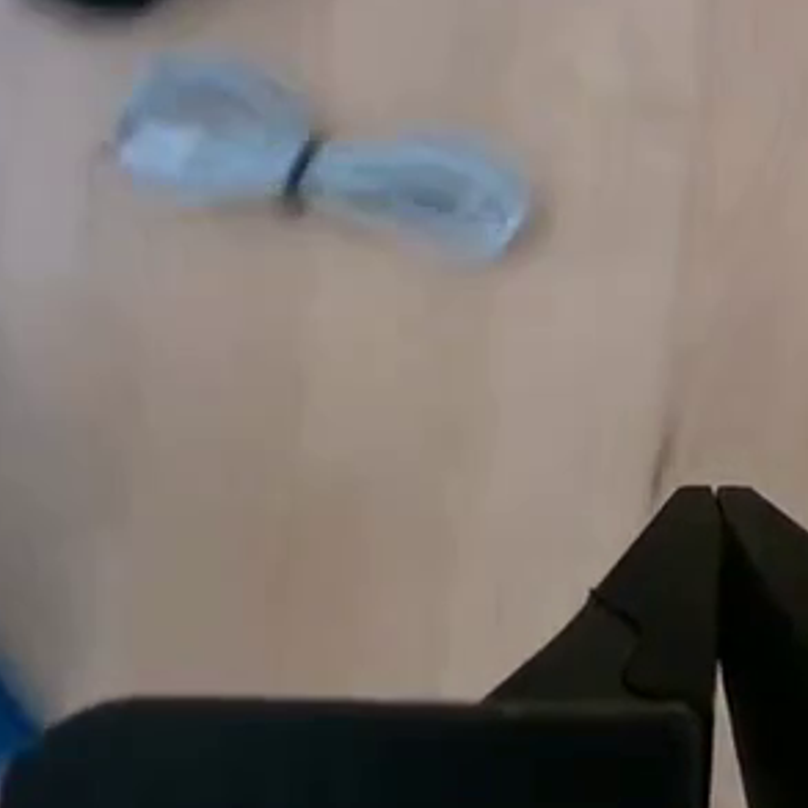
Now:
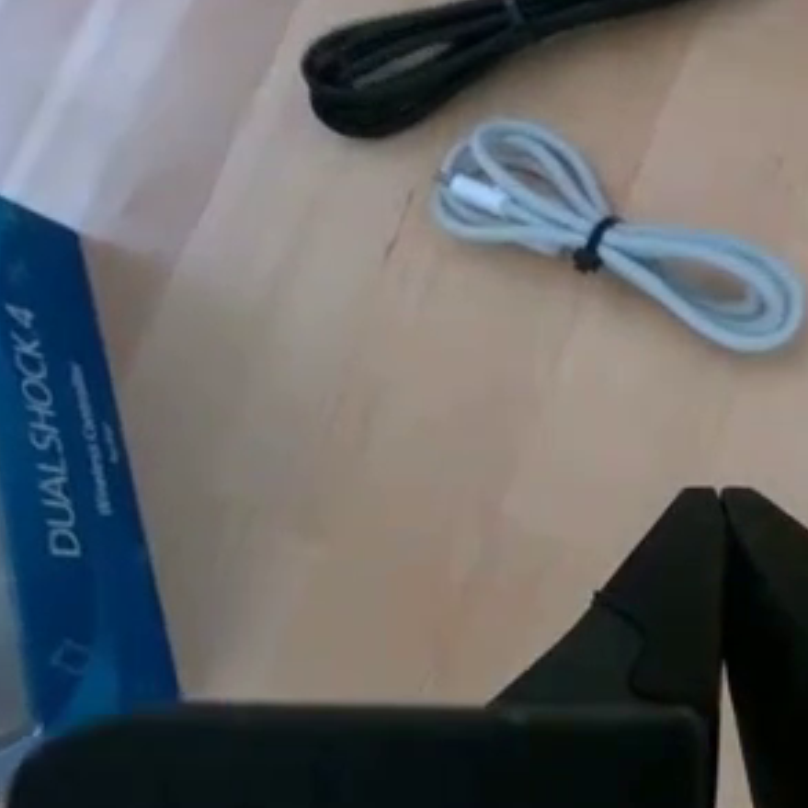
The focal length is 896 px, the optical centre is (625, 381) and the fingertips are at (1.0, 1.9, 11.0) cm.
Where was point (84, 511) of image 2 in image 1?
out of view
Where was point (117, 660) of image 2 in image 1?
out of view
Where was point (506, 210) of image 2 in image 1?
[190, 172]
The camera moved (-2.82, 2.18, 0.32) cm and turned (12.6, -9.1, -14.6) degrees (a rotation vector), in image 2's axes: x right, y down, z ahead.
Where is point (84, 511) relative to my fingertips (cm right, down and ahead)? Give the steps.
Same point in image 1: out of view, so can't triangulate
Depth by eye ≈ 25.5 cm
Right of the camera ≈ -15.6 cm
Down from the camera ≈ 3.7 cm
Offset = (right, down, depth) - fingertips = (-15.6, 3.7, 25.5) - (1.0, 1.9, 11.0) = (-16.6, 1.8, 14.5) cm
Between the fingers? no
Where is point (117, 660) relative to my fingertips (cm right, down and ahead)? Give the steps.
Same point in image 1: out of view, so can't triangulate
Depth by eye ≈ 24.2 cm
Right of the camera ≈ -13.9 cm
Down from the camera ≈ 7.6 cm
Offset = (right, down, depth) - fingertips = (-13.9, 7.6, 24.2) - (1.0, 1.9, 11.0) = (-14.9, 5.7, 13.2) cm
Between the fingers? no
